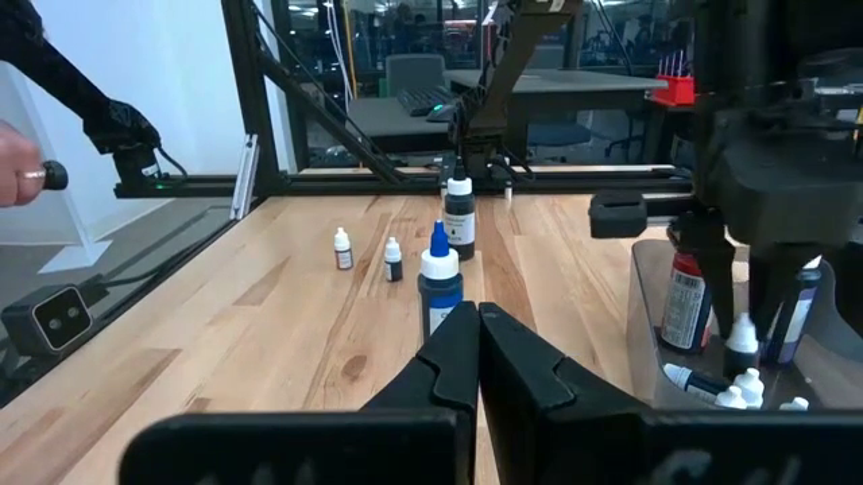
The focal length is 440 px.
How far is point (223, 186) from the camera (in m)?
0.777
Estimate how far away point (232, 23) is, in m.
0.658
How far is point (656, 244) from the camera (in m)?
0.358
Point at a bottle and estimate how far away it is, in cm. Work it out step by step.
Pixel: (438, 282)
Opposite edges: (418, 282), (462, 278)
Span in pixels = √((462 − 418)² + (282 − 278)²) = 44 px
Physical span ≈ 3.2 cm
Distance = focal length × physical span / span in pixels = 440 × 3.2 / 44 = 32.0 cm
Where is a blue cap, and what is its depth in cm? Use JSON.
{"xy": [438, 249], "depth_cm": 31.3}
